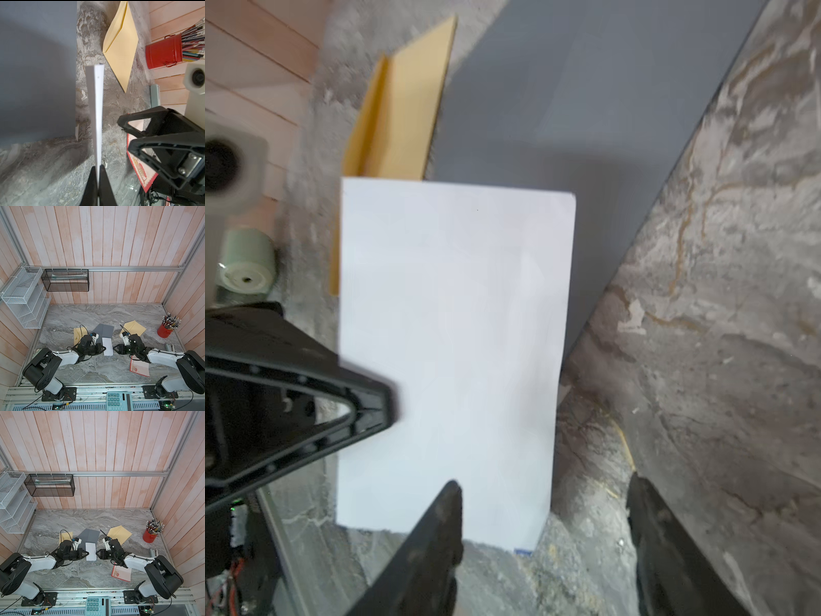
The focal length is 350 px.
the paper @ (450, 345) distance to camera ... 11.9 cm
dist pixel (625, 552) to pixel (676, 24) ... 20.4 cm
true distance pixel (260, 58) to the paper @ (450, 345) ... 64.1 cm
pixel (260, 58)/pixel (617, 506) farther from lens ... pixel (260, 58)
